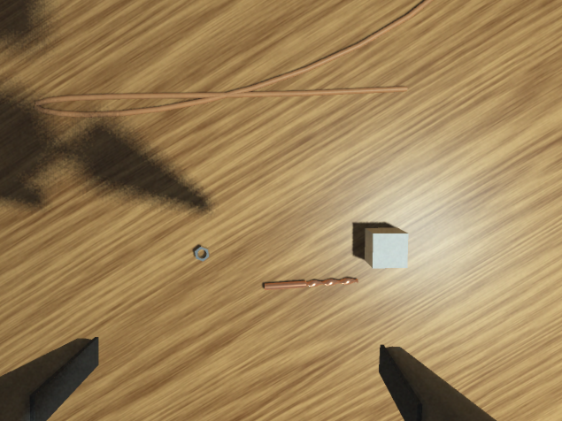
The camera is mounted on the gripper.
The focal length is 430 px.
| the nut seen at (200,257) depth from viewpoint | 313 millimetres |
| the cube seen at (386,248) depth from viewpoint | 295 millimetres |
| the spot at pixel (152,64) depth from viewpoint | 300 millimetres |
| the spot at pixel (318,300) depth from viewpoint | 323 millimetres |
